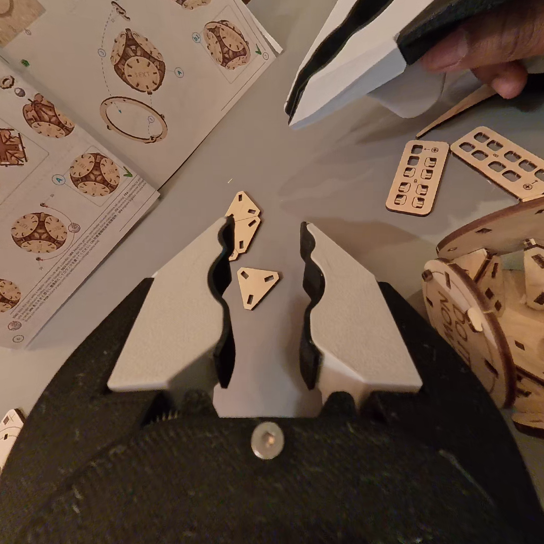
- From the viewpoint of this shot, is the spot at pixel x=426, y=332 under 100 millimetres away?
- Yes.
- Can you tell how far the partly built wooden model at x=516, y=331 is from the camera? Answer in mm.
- About 120 millimetres.
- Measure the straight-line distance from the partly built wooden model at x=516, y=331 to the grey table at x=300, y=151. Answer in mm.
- About 168 millimetres.
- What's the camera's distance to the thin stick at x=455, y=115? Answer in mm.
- About 175 millimetres.
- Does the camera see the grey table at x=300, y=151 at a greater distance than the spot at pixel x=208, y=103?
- No.
